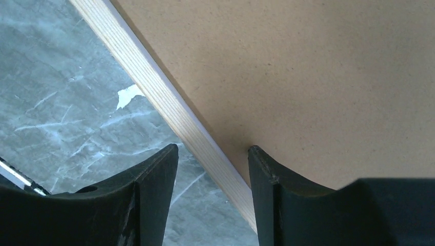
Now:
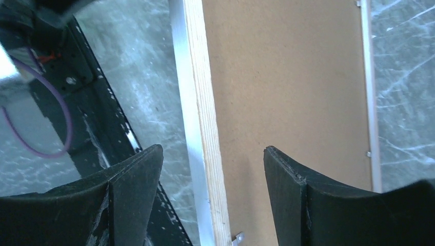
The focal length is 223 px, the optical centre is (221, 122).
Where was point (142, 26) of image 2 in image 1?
out of view
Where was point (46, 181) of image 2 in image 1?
out of view
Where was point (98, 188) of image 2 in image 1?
on the gripper
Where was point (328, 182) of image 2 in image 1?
on the gripper
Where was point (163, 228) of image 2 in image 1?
out of view
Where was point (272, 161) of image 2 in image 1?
on the gripper
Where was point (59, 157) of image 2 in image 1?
out of view
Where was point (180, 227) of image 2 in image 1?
out of view
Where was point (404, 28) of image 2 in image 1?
out of view
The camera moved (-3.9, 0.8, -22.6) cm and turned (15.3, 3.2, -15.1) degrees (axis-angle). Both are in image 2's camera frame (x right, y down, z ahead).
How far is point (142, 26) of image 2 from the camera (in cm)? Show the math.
In image 1: out of view, so can't triangulate
Depth by eye: about 36.7 cm
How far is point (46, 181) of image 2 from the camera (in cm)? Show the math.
In image 1: out of view, so can't triangulate
Depth by eye: about 38.9 cm
